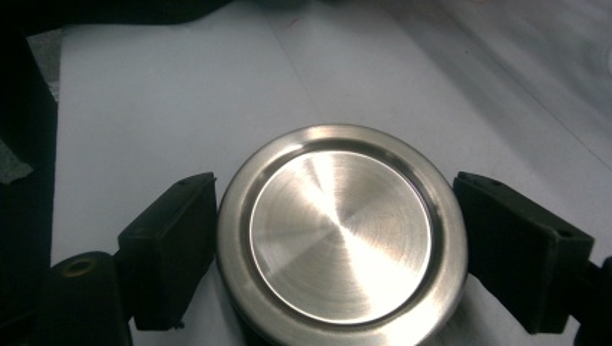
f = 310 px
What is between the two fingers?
It is a round metal object with a brushed, shiny top.

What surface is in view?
A pale grey, smooth surface

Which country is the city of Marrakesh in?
Marrakesh is in Morocco.

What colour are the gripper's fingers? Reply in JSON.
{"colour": "black"}

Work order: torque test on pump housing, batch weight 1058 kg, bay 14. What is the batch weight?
1058 kg

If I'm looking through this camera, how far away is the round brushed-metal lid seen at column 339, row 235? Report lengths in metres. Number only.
0.078

